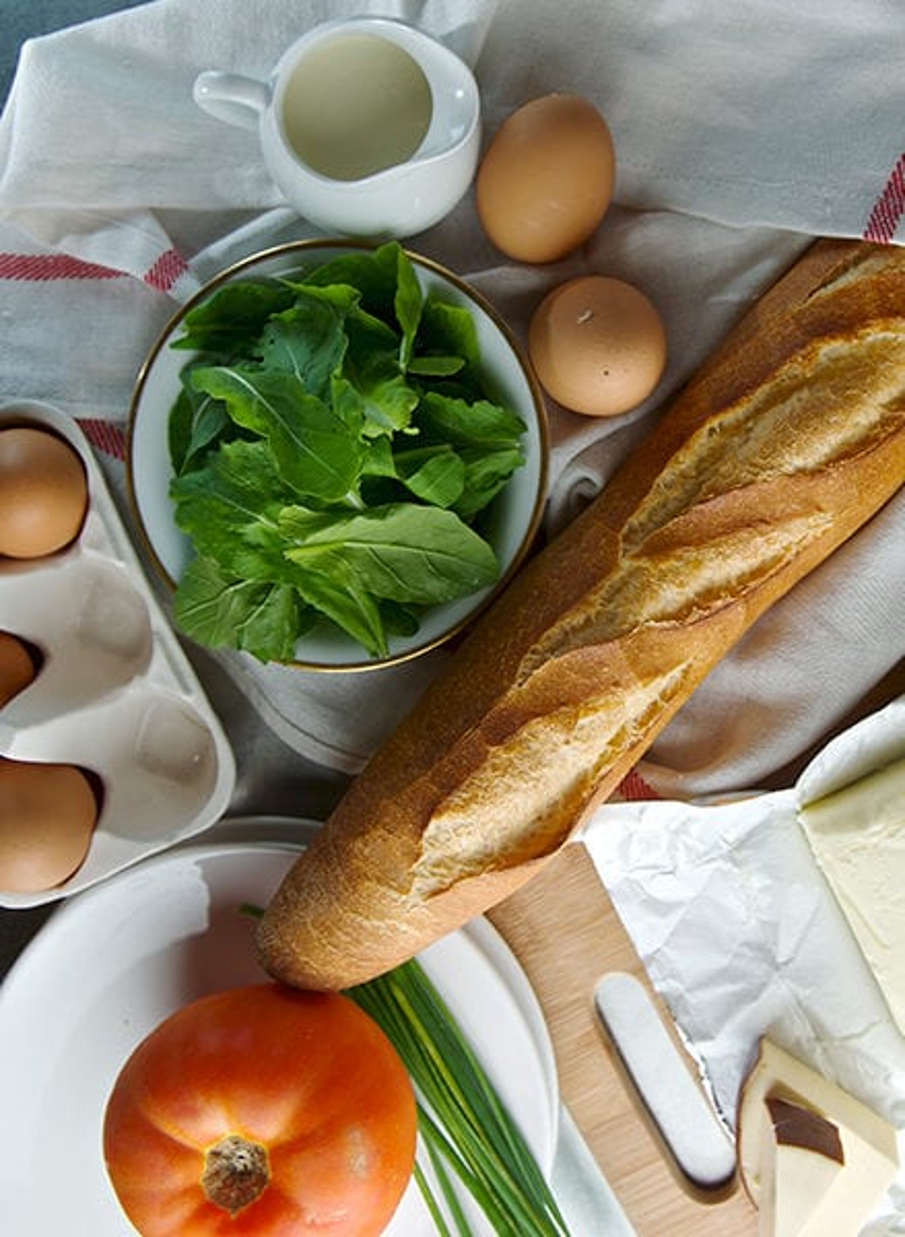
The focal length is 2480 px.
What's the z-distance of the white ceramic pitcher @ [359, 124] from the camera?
Its depth is about 81.0cm.
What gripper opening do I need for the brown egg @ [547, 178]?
The brown egg @ [547, 178]: about 4.3cm.
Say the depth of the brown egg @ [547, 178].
Close to 79.7cm.
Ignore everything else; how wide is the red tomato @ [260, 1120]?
10.0cm, roughly.
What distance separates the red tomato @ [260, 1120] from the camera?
That's 79.8cm.
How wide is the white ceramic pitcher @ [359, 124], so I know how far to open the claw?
9.4cm wide.
